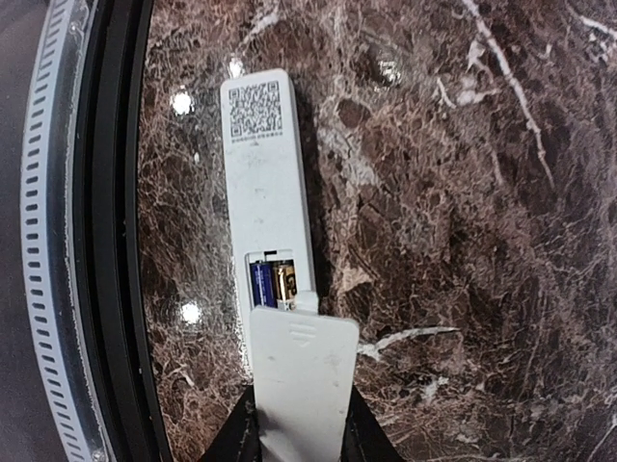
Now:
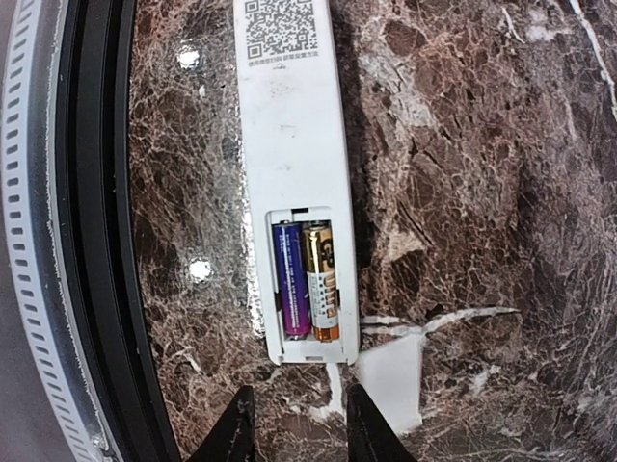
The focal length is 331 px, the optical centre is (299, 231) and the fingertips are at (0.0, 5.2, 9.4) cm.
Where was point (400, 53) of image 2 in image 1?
[350, 126]
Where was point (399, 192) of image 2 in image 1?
[349, 237]
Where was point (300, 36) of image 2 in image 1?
[269, 119]
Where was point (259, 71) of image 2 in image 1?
[239, 147]
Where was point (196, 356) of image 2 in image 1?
[190, 373]
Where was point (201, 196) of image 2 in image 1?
[195, 242]
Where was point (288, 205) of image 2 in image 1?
[262, 248]
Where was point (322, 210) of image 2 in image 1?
[287, 252]
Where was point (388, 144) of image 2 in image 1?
[340, 200]
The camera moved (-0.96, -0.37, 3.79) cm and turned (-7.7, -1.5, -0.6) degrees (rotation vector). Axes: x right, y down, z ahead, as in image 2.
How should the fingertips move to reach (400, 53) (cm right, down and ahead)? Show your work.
Match in image 1: (350, 126)
Lens distortion: too large to triangulate
Depth ≈ 11.5 cm
Right of the camera ≈ 4.0 cm
Down from the camera ≈ -7.2 cm
From the fingertips = (right, down, depth) - fingertips = (4.0, -7.2, 11.5) - (0.0, 5.2, 9.4) = (4.0, -12.4, 2.1) cm
Would closing now pinch that exact spot? no
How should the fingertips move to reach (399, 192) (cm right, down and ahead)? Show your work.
Match in image 1: (349, 237)
Lens distortion: small
Corrected for the turn = (349, 237) rotated by (7.7, 1.5, 0.6) degrees = (358, 193)
Parallax in x = 358 - 399 = -41 px
Pixels from centre = 358 - 299 = 59 px
Depth = (focal length · move right - pixels from centre · move ahead) / parallax = (331 · (-0.96) - 59 · 3.79) / (-41) = (-317.76 - 223.61) / (-41) = -541.37 / (-41) = 13.2 cm
Right of the camera = (x - centre x) · depth / focal length = (399 - 299) · 13.2 / 331 = 4.0 cm
Down from the camera = (y - centre y) · depth / focal length = (192 - 231) · 13.2 / 331 = -1.6 cm
From the fingertips = (right, down, depth) - fingertips = (4.0, -1.6, 13.2) - (0.0, 5.2, 9.4) = (4.0, -6.8, 3.8) cm
Would closing now pinch that exact spot? no
